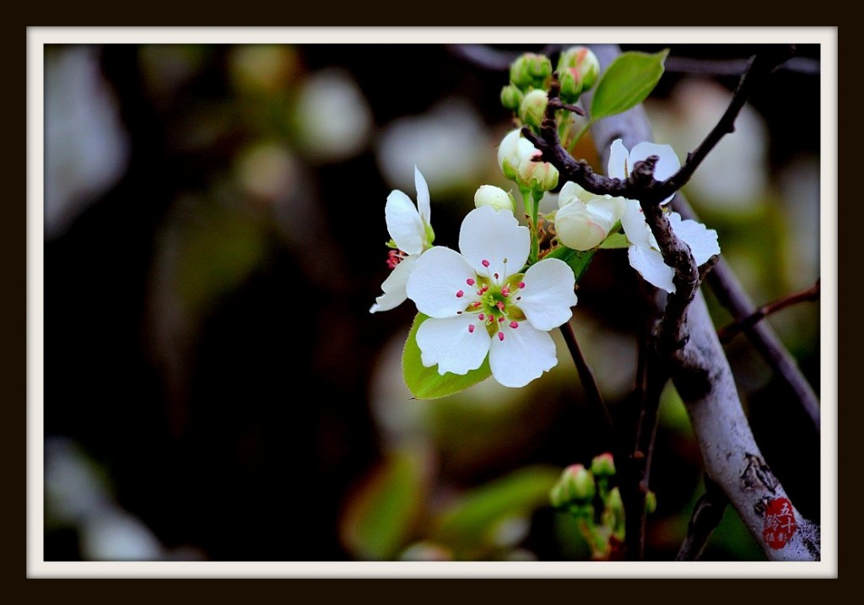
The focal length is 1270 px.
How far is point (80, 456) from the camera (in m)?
0.357
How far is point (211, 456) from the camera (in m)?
0.389
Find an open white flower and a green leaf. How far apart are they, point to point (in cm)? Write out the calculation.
Open white flower: pixel (491, 300), depth ≈ 25.2 cm
Green leaf: pixel (494, 507), depth ≈ 34.7 cm
Gap in the image plane ≈ 5.7 cm
Depth gap = 34.7 − 25.2 = 9.5 cm
Straight-line distance = √(gap in the image plane² + depth gap²) = √(5.7² + 9.5²) = 11.1 cm
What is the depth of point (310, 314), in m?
0.404
